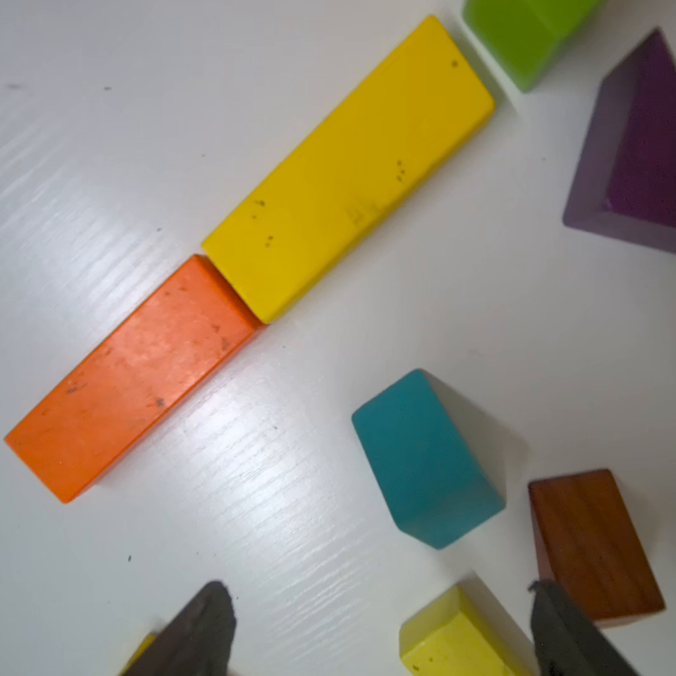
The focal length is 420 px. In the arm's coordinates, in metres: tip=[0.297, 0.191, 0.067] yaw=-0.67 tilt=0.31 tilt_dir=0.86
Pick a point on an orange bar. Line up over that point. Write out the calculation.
Orange bar: at (190, 325)
Spot straight below the gripper: (374, 486)
Error right in the picture ≈ -0.059 m
Error up in the picture ≈ 0.055 m
Picture right, in the arm's axes = (cos(yaw), sin(yaw)) = (cos(-0.67), sin(-0.67)) = (0.784, -0.621)
Picture up, in the arm's axes = (-sin(yaw), cos(yaw)) = (0.621, 0.784)
Move = error right * picture right + error up * picture up = -0.059 * (0.784, -0.621) + 0.055 * (0.621, 0.784) = (-0.012, 0.080) m
New position = tip + move = (0.297, 0.191) + (-0.012, 0.080) = (0.285, 0.271) m
Distance to move = sqrt((-0.012)^2 + 0.080^2) = 0.081 m
Lined up before the move (within 0.02 m)? 0.081 >= 0.02, so no
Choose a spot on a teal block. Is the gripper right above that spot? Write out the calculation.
Teal block: at (438, 491)
Spot straight below the gripper: (374, 486)
Error right in the picture ≈ 0.018 m
Error up in the picture ≈ 0.011 m
Picture right, in the arm's axes = (cos(yaw), sin(yaw)) = (cos(-0.67), sin(-0.67)) = (0.784, -0.621)
Picture up, in the arm's axes = (-sin(yaw), cos(yaw)) = (0.621, 0.784)
Move = error right * picture right + error up * picture up = 0.018 * (0.784, -0.621) + 0.011 * (0.621, 0.784) = (0.021, -0.003) m
New position = tip + move = (0.297, 0.191) + (0.021, -0.003) = (0.318, 0.188) m
Distance to move = sqrt(0.021^2 + (-0.003)^2) = 0.021 m
Lined up (within 0.02 m)? 0.021 >= 0.02, so no
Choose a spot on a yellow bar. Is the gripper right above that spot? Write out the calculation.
Yellow bar: at (422, 102)
Spot straight below the gripper: (374, 486)
Error right in the picture ≈ 0.013 m
Error up in the picture ≈ 0.116 m
Picture right, in the arm's axes = (cos(yaw), sin(yaw)) = (cos(-0.67), sin(-0.67)) = (0.784, -0.621)
Picture up, in the arm's axes = (-sin(yaw), cos(yaw)) = (0.621, 0.784)
Move = error right * picture right + error up * picture up = 0.013 * (0.784, -0.621) + 0.116 * (0.621, 0.784) = (0.082, 0.083) m
New position = tip + move = (0.297, 0.191) + (0.082, 0.083) = (0.379, 0.274) m
Distance to move = sqrt(0.082^2 + 0.083^2) = 0.117 m
Lined up (within 0.02 m)? 0.117 >= 0.02, so no
